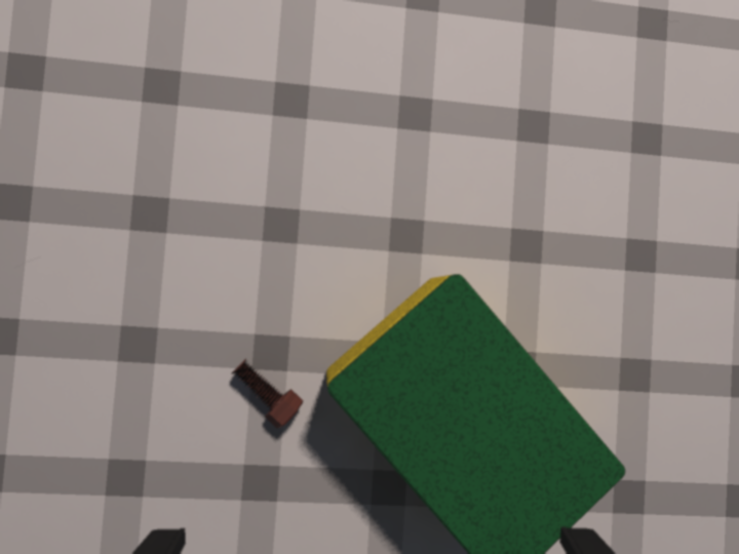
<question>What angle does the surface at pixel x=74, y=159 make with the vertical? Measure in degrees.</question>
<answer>About 90 degrees</answer>
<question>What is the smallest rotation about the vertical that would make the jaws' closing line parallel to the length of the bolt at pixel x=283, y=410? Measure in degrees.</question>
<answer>About 43 degrees</answer>
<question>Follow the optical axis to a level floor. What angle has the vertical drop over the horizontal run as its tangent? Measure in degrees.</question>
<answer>About 84 degrees</answer>
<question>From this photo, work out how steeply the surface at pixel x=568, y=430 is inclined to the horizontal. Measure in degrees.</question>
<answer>About 0 degrees</answer>
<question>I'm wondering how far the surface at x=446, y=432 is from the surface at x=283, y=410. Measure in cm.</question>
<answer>About 6 centimeters</answer>
